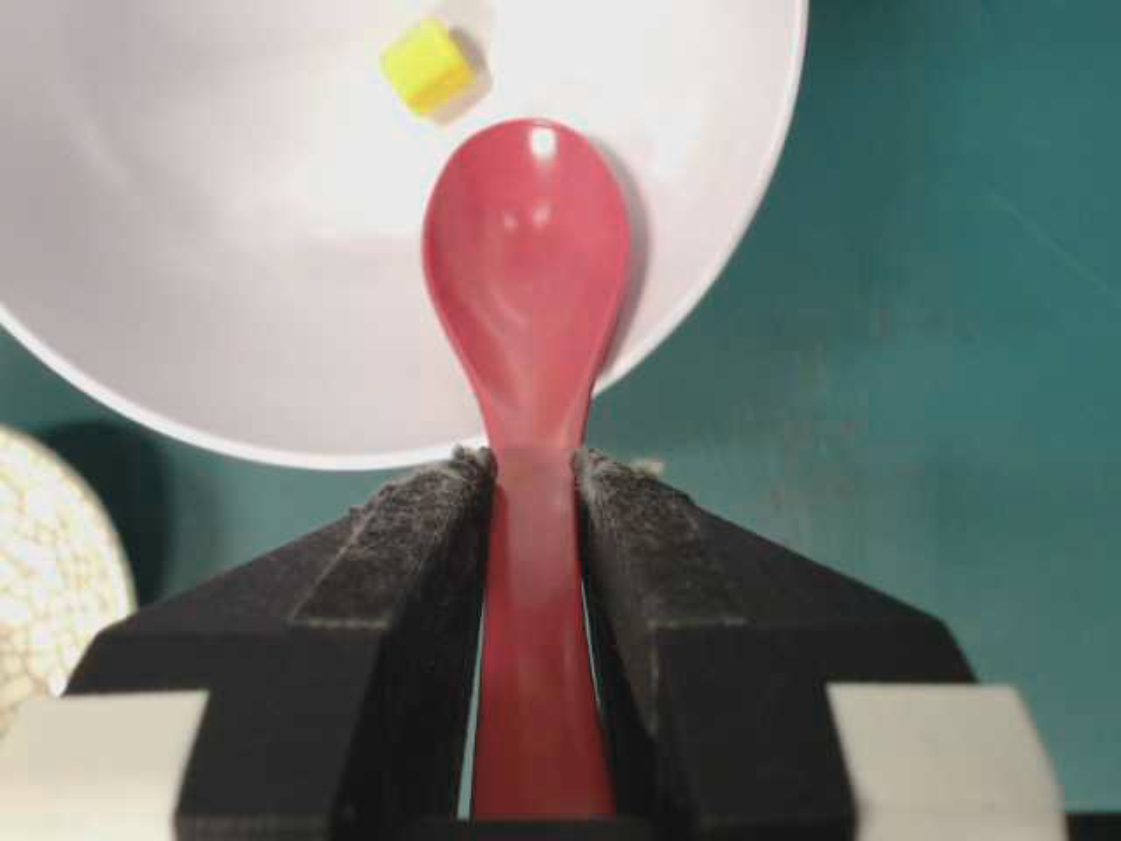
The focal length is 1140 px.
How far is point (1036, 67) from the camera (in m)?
0.261
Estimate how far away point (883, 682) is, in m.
0.082
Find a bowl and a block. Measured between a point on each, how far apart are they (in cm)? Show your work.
Bowl: pixel (212, 263), depth: about 23.1 cm
Block: pixel (430, 67), depth: about 23.2 cm
Gap across the image: about 6.0 cm
Depth gap = 23.2 - 23.1 = 0.1 cm
Distance = sqrt(gap across the image^2 + depth gap^2) = sqrt(6.0^2 + 0.1^2) = 6.0 cm
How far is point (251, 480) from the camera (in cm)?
27.9
